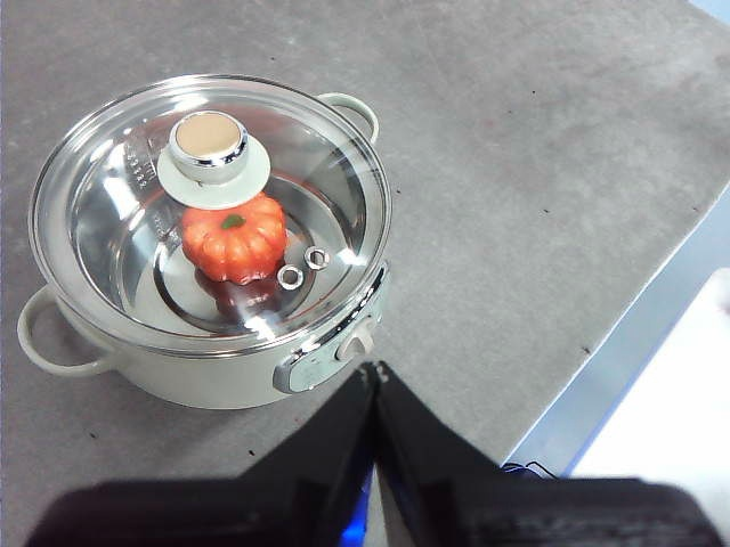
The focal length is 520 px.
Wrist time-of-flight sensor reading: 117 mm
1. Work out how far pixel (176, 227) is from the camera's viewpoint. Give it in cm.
46.7 cm
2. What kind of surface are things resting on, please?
A mottled grey flat surface
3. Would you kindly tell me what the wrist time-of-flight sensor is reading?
The wrist time-of-flight sensor reads 117 mm.
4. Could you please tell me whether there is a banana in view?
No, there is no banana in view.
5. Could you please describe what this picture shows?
A pale electric pot with a clear lid sits on a grey surface with an orange-red pumpkin inside it, and dark gripper fingers are visible at the bottom edge.
